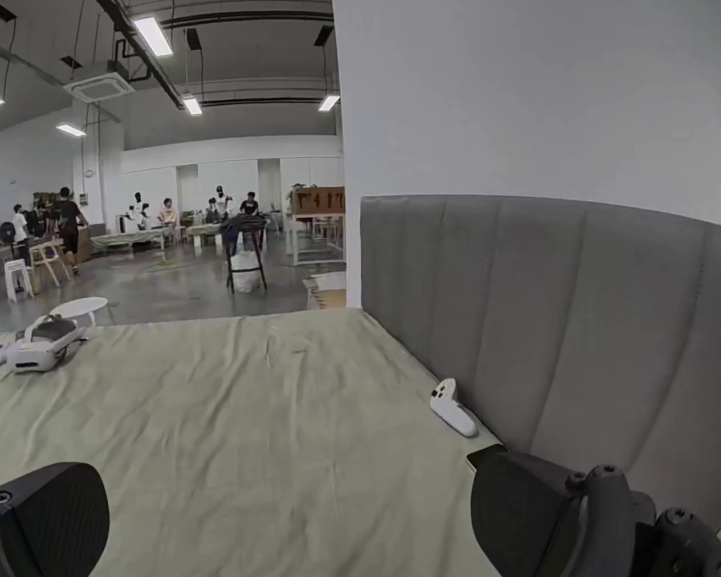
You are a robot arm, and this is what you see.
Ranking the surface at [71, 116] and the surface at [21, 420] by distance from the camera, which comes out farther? In terms of distance to the camera, between the surface at [71, 116] and the surface at [21, 420] the larger belongs to the surface at [71, 116].
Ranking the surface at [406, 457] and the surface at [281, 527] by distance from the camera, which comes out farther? In terms of distance to the camera, between the surface at [406, 457] and the surface at [281, 527] the larger belongs to the surface at [406, 457].
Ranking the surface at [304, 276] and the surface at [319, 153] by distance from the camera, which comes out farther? In terms of distance to the camera, between the surface at [304, 276] and the surface at [319, 153] the larger belongs to the surface at [319, 153].
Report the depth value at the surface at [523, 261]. From the lens, the surface at [523, 261] is about 44.3 cm away.
